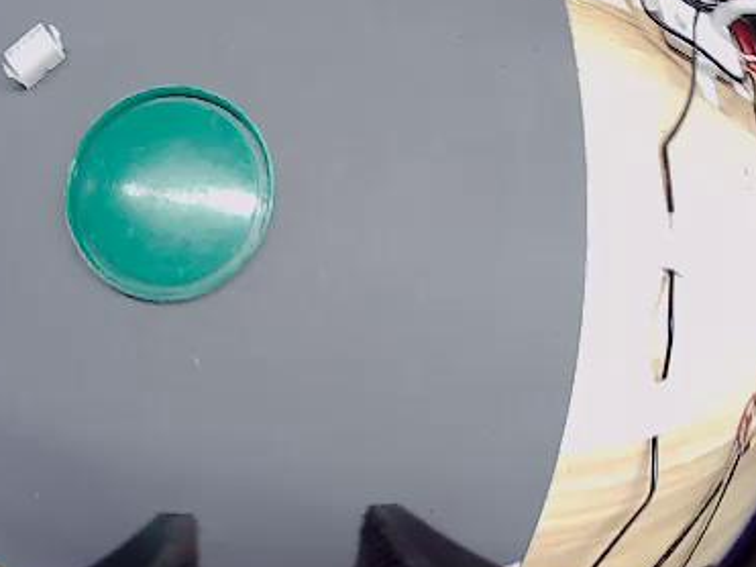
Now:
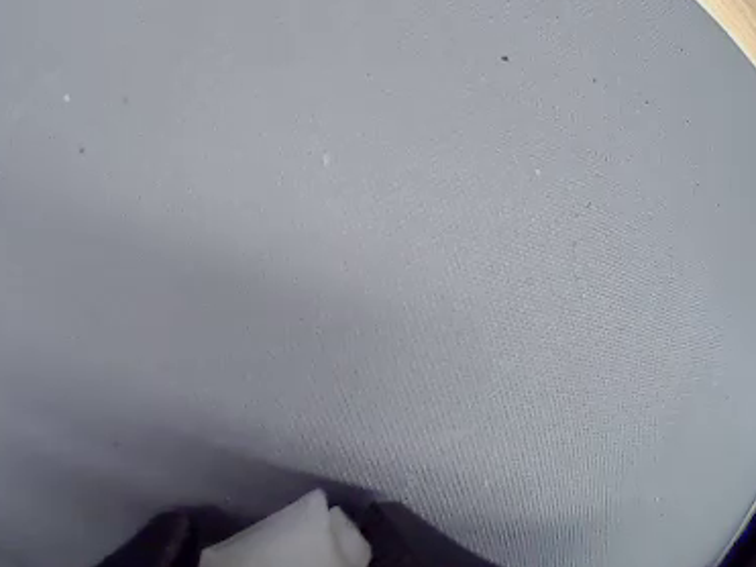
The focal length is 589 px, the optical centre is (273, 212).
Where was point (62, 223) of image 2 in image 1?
[2, 2]
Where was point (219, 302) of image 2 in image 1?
[37, 5]
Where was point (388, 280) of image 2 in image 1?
out of view
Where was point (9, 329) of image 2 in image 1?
out of view
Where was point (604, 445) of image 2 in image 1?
[166, 20]
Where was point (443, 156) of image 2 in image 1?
out of view
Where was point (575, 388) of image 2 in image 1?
[143, 2]
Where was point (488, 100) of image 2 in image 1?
out of view
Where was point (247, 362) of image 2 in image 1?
[42, 16]
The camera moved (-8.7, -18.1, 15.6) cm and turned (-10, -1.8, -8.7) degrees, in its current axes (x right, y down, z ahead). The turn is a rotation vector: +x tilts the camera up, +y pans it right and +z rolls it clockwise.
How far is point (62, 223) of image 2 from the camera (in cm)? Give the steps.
Match in image 1: (2, 2)
Lens distortion: too large to triangulate
Depth ≈ 8.3 cm
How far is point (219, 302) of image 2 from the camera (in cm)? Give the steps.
Match in image 1: (37, 5)
Lens distortion: too large to triangulate
Depth ≈ 8.2 cm
